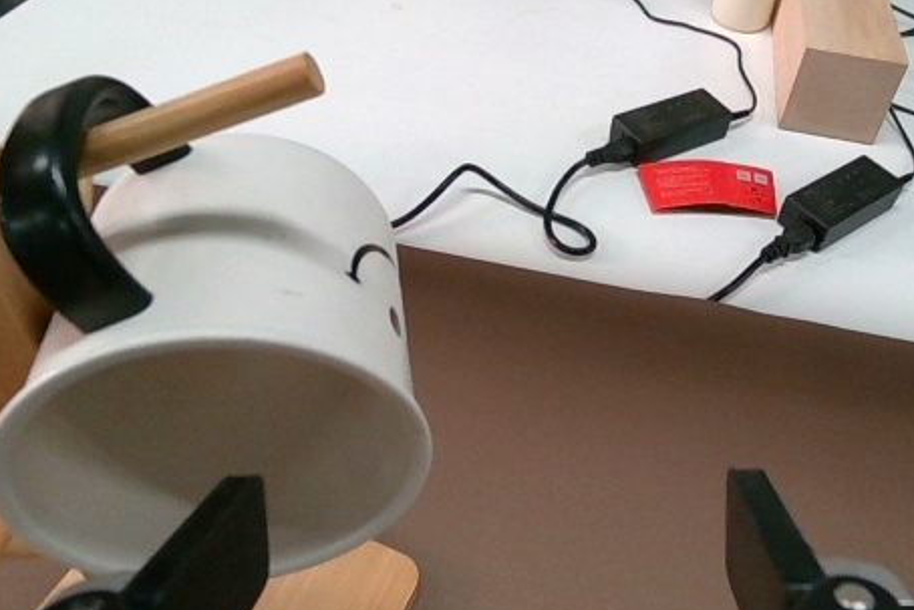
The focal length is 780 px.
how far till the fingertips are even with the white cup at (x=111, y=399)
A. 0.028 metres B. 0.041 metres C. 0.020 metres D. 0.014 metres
B
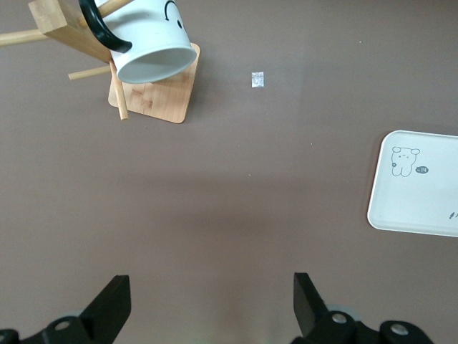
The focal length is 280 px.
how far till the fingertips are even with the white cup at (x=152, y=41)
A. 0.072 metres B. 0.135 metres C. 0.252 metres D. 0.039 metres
B
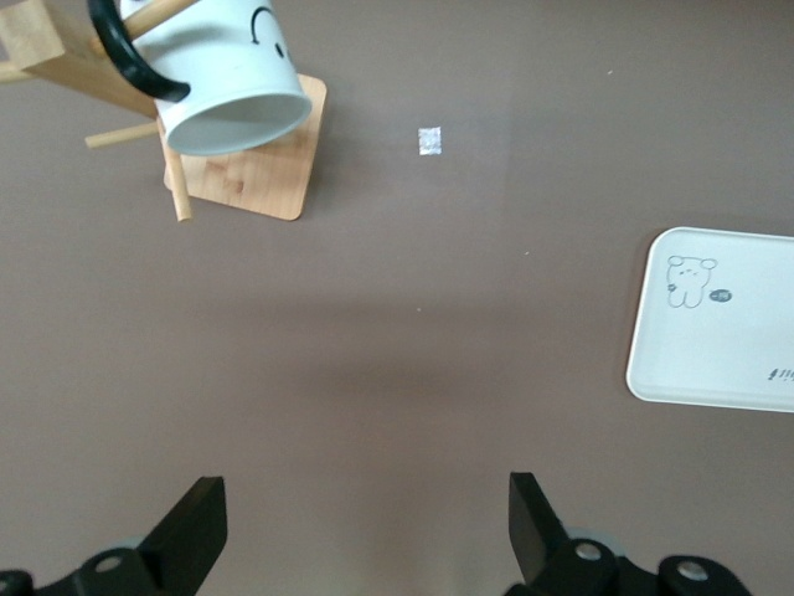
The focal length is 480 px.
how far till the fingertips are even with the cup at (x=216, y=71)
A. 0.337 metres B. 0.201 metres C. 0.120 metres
C
